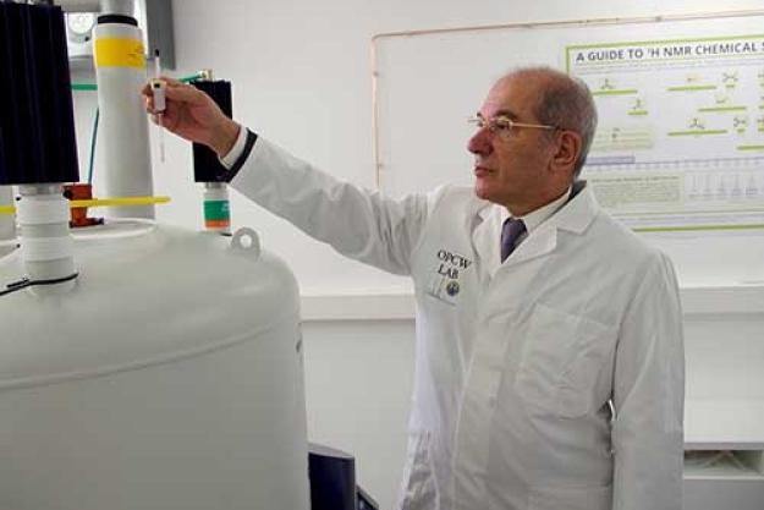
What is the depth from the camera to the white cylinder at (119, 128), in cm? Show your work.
Opposite edges: (117, 13), (128, 218)
True size across the view ≈ 28.0 cm
Apparent size = √((128 − 117)² + (218 − 13)²) = 205 px
Focal length ≈ 620 px
Distance = focal length × true size / apparent size = 620 × 28.0 / 205 = 84.7 cm
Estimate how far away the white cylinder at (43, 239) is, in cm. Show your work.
Opposite edges: (39, 183), (50, 281)
True size across the view ≈ 9.0 cm
Apparent size = √((50 − 39)² + (281 − 183)²) = 99 px
Distance = focal length × true size / apparent size = 620 × 9.0 / 99 = 56.4 cm
